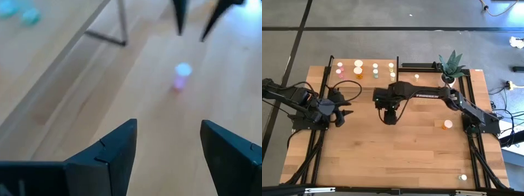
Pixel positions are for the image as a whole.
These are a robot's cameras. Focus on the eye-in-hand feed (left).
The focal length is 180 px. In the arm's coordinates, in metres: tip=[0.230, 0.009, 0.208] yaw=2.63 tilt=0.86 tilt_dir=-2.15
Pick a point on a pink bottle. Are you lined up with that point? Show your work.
Pink bottle: at (182, 76)
Going straight down, the gripper lands at: (149, 173)
Error right in the image ≈ 0.057 m
Error up in the image ≈ 0.162 m
Image right, in the arm's axes = (cos(yaw), sin(yaw)) = (cos(2.63), sin(2.63)) = (-0.872, 0.490)
Image up, in the arm's axes = (-sin(yaw), cos(yaw)) = (-0.490, -0.872)
Move = error right · image right + error up · image up = 0.057 · (-0.872, 0.490) + 0.162 · (-0.490, -0.872) = (-0.129, -0.113) m
Goal = tip + move = (0.230, 0.009) + (-0.129, -0.113) = (0.101, -0.104) m
Length of the move = √((-0.129)² + (-0.113)²) = 0.171 m
Lined up (within 0.02 m)? 0.171 ≥ 0.02, so no
